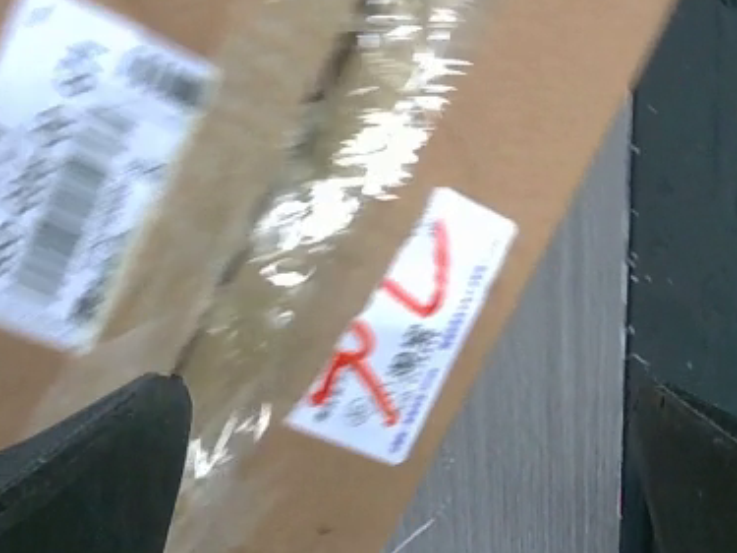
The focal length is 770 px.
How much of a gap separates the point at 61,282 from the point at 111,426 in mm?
87

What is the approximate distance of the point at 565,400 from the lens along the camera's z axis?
1.083 ft

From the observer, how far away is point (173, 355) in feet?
0.653

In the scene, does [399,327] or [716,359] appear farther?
[716,359]

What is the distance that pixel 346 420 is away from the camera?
0.212 metres

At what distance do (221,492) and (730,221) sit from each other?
248 mm

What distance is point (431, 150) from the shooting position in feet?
0.670

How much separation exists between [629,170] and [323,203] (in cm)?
17.2

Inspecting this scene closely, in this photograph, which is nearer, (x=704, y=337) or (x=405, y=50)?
(x=405, y=50)

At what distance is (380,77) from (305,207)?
3.8 cm

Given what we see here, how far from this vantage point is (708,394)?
34.2cm

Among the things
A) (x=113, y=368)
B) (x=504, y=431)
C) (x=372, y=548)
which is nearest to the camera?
(x=113, y=368)

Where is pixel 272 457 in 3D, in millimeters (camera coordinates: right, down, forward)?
(-26, 49, 209)

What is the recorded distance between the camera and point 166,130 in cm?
19.1

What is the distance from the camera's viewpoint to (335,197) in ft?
0.660

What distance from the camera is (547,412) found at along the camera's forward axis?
0.329 m

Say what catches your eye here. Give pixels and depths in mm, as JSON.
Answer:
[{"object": "label", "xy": [54, 199], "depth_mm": 190}]

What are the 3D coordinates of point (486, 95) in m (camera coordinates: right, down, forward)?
(0.032, -0.048, 0.205)
